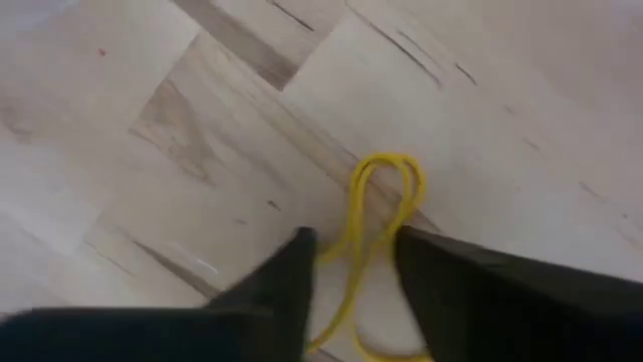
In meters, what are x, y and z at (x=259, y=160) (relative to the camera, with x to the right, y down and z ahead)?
(-0.017, -0.006, 0.089)

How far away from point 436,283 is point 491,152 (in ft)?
0.133

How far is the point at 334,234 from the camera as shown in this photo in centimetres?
9.3

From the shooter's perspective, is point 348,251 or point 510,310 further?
point 348,251

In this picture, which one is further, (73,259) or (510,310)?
(73,259)

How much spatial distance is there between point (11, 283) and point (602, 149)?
17.2cm

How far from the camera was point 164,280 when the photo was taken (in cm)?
9.4

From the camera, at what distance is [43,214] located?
9.0 centimetres

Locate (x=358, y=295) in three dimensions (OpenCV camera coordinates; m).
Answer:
(0.010, 0.033, 0.096)

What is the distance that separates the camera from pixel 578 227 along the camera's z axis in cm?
9.4

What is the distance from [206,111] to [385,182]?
0.052 metres

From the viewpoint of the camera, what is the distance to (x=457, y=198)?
92mm

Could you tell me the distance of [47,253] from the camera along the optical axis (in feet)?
0.300

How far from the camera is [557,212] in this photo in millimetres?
93

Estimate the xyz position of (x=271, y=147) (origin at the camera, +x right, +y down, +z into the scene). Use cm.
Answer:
(-1.4, -1.0, 8.8)

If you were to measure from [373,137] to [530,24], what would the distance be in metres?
0.050

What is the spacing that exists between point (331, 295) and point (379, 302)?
0.048 ft

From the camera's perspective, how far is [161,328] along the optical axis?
3.9cm

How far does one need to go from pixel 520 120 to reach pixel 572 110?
0.047ft

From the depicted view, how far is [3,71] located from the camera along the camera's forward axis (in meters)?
0.083

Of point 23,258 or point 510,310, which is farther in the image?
point 23,258
